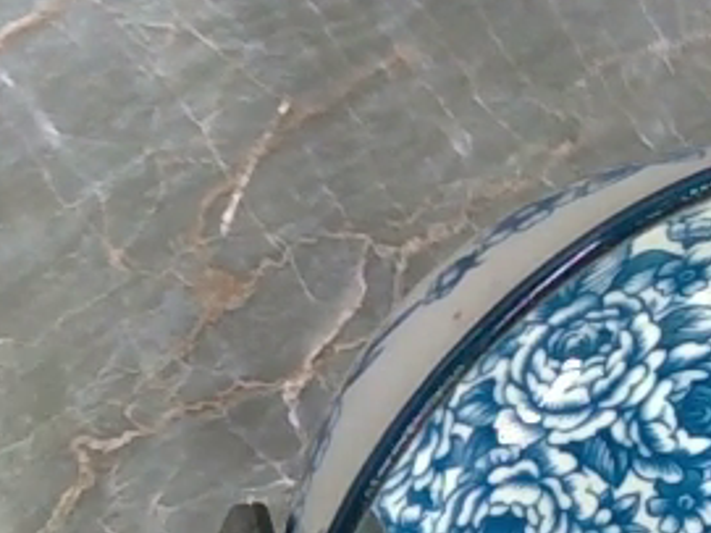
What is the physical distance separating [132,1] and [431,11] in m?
0.067

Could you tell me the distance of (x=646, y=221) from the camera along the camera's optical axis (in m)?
0.108

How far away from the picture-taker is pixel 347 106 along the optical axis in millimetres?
262

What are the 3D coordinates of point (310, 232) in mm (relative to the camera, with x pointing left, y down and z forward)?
(10, -7, 259)

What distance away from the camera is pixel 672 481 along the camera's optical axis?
7.06 inches

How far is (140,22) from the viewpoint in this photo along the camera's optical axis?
25.5 centimetres

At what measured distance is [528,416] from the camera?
168mm

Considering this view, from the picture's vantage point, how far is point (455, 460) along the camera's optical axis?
0.537 ft

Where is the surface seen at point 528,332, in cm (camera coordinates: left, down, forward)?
(-2.4, 0.9, 15.9)

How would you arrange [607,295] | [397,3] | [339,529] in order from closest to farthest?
[339,529]
[607,295]
[397,3]

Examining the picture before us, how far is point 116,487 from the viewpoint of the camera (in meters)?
0.247

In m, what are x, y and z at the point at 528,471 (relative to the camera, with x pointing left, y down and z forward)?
(-0.026, 0.031, 0.172)

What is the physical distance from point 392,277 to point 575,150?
0.053 meters

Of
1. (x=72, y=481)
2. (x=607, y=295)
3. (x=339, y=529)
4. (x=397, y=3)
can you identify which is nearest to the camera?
(x=339, y=529)

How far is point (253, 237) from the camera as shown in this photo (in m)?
0.256

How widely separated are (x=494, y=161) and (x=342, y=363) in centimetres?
5.9

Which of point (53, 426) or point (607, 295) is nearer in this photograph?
point (607, 295)

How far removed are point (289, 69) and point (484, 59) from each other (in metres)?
0.045

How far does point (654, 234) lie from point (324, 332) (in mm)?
117

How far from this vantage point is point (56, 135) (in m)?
0.250

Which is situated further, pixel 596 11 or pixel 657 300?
pixel 596 11

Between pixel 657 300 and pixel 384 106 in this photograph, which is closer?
pixel 657 300
